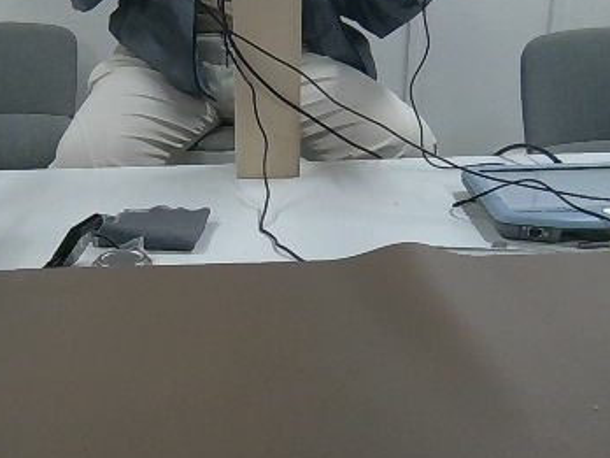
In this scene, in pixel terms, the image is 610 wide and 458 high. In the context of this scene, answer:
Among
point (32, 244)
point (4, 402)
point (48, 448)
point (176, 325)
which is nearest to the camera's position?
point (48, 448)

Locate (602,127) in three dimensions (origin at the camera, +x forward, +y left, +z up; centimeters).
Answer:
(190.3, -66.3, 22.7)

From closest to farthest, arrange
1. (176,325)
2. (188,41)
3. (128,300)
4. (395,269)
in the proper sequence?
(176,325), (128,300), (395,269), (188,41)

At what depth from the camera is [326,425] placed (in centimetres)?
40.0

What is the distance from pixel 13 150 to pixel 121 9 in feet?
2.768

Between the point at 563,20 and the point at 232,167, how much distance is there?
5.376 feet

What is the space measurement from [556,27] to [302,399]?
235.0 cm

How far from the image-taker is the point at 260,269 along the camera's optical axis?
0.589 meters

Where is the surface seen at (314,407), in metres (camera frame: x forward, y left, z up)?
(0.415, -0.005, -0.091)

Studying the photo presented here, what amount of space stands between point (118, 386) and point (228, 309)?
0.112 m

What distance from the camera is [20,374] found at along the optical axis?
0.439m

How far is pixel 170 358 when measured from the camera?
46.0cm

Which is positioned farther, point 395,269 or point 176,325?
point 395,269

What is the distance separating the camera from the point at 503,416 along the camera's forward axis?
1.346 feet

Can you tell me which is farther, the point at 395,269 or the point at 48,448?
the point at 395,269

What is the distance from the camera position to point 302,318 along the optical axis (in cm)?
51.3

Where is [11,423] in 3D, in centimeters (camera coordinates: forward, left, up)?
(39.3, 14.6, -9.7)

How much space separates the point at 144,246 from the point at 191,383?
0.497 meters

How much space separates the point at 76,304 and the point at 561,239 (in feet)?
1.990

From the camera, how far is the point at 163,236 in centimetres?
91.5

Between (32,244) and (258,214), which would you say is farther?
(258,214)

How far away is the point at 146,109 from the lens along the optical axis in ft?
4.602

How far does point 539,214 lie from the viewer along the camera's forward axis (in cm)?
94.8
